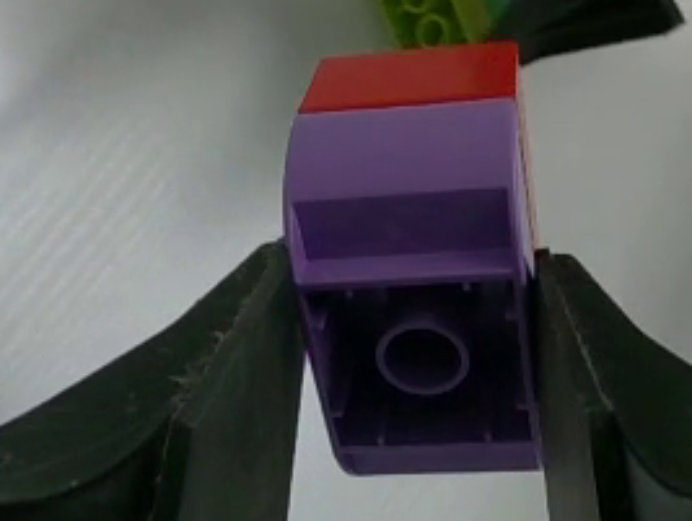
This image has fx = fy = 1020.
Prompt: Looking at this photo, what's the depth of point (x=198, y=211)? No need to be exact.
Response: Around 34 cm

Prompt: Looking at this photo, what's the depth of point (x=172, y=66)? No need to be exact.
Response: Around 34 cm

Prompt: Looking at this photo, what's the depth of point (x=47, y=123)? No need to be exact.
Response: Around 31 cm

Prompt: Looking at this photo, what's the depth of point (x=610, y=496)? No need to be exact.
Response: Around 7 cm

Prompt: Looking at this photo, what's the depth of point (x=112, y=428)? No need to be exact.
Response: Around 9 cm

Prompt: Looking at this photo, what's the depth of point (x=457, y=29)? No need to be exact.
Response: Around 36 cm

